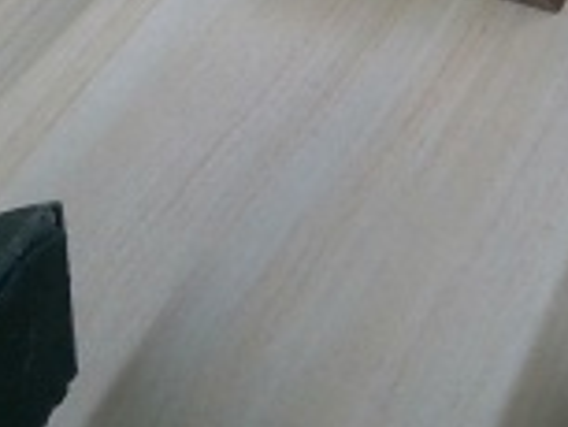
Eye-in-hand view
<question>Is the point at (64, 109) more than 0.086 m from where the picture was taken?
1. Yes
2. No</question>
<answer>1. Yes</answer>
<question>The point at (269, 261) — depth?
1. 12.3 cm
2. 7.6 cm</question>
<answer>1. 12.3 cm</answer>
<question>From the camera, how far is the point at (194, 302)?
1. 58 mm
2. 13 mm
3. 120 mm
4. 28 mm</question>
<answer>3. 120 mm</answer>
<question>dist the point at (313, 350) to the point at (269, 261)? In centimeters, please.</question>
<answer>1.5 cm</answer>
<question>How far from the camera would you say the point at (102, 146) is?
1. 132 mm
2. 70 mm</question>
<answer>1. 132 mm</answer>
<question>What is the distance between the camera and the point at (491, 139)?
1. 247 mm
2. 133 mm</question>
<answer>2. 133 mm</answer>
